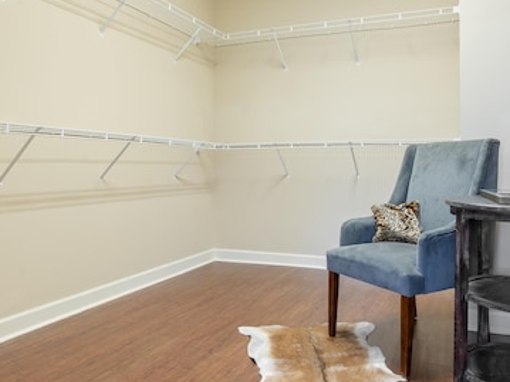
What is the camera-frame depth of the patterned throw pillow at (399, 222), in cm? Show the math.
Edges: (374, 222), (420, 222)
True span across the view ≈ 24.8 cm
Span in pixels = 420 − 374 = 46 px
Focal length ≈ 420 px
Depth = focal length × true span / span in pixels = 420 × 24.8 / 46 = 226.4 cm
